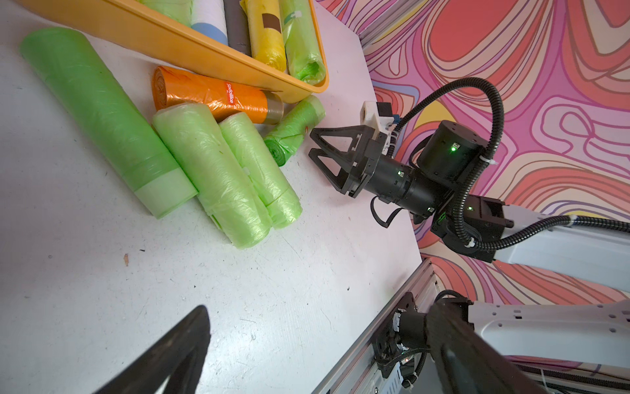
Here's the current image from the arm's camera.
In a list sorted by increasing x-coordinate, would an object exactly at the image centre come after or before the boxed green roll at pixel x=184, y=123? after
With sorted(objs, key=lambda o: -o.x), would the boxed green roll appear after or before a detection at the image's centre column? after
